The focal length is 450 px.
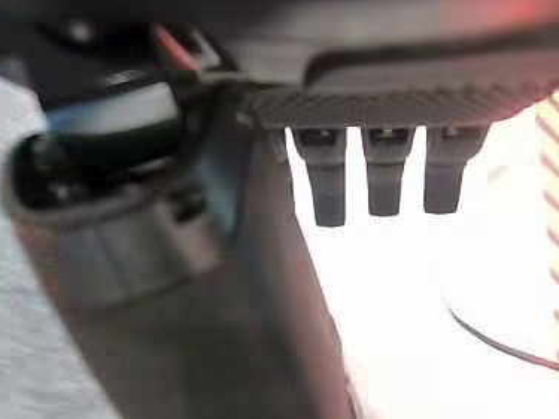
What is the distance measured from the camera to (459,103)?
0.214 ft

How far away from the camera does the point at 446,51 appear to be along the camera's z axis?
51mm

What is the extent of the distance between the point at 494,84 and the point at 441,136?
2.50 inches

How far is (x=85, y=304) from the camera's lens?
6.0 cm

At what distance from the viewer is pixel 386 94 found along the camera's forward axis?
65 mm

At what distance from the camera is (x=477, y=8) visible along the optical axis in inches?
1.79

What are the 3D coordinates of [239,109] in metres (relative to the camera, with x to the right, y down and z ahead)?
(-0.005, -0.013, 0.063)

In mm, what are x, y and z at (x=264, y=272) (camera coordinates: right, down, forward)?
(-2, 9, 63)

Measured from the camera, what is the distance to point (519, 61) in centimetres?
5.1

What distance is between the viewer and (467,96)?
0.204ft

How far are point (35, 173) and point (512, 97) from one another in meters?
0.063

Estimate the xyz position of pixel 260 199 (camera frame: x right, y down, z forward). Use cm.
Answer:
(-0.2, -0.1, 6.2)

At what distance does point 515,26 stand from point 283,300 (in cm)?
4.6

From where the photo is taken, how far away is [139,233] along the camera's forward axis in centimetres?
5.5

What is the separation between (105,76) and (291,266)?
0.034 meters

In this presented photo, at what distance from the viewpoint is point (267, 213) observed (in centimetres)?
6.3

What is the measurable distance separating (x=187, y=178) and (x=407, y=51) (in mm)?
29
